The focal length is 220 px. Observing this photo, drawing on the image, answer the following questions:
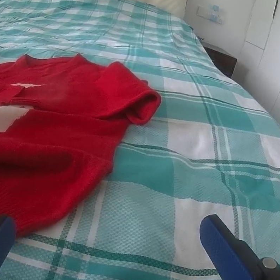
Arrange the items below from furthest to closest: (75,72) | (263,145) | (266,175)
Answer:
1. (75,72)
2. (263,145)
3. (266,175)

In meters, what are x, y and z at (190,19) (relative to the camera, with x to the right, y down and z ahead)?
(0.475, -1.057, 1.678)

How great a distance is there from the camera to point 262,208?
0.755 feet

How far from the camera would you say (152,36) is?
106.9 cm

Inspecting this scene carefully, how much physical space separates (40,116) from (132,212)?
0.165 m

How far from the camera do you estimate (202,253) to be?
0.173 meters

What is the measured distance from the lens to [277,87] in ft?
4.145

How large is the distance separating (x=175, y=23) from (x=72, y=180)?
1.470m

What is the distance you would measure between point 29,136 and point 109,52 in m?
0.472

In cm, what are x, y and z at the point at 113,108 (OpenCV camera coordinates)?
(-3.9, -4.7, 32.1)

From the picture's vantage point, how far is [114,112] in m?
0.313

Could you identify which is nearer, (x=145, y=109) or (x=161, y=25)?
(x=145, y=109)

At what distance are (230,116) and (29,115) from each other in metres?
0.342

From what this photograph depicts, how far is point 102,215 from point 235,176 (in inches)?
7.73

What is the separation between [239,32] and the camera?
5.623 ft

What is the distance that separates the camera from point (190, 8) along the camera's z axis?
5.307ft

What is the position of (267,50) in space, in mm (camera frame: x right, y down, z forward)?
(1027, -703, 1397)

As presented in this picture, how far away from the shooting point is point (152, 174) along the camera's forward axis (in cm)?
23.6

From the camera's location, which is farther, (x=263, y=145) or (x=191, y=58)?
(x=191, y=58)

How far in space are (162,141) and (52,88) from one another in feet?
0.666

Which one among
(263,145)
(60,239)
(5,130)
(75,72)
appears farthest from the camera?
(75,72)

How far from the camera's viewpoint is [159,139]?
1.022 ft

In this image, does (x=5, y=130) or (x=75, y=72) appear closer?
(x=5, y=130)
